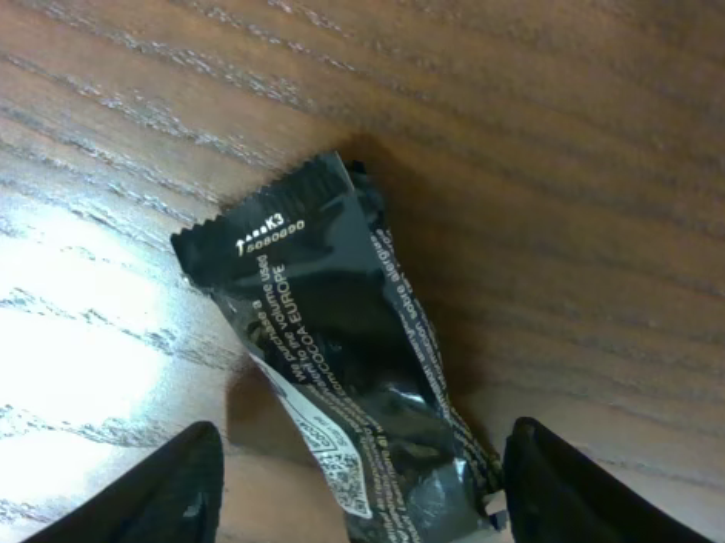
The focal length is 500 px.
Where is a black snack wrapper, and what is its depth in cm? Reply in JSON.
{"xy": [290, 260], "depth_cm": 7.6}
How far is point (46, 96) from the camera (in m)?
0.084
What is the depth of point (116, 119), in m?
0.086
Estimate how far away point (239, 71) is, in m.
0.084
